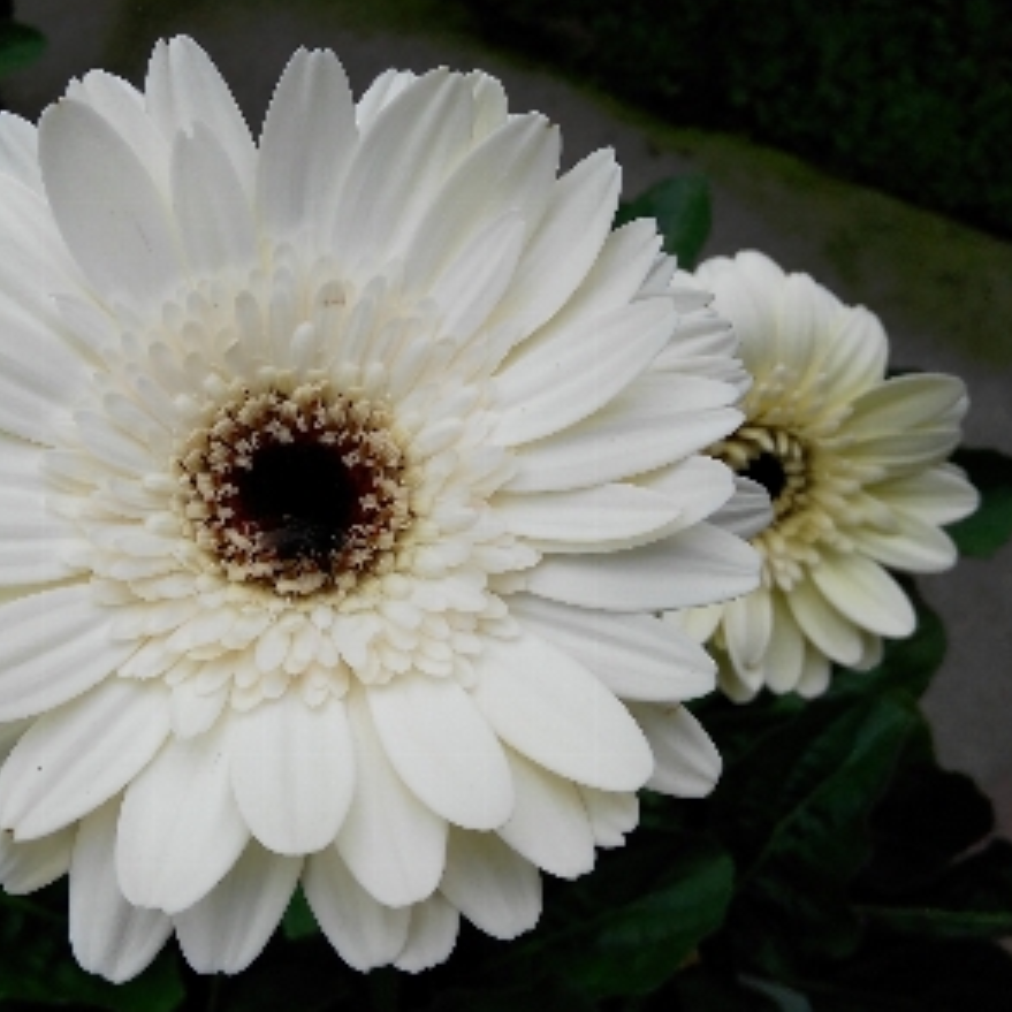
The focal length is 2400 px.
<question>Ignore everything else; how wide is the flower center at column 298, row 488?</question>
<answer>Around 0.9 inches, I'd say.</answer>
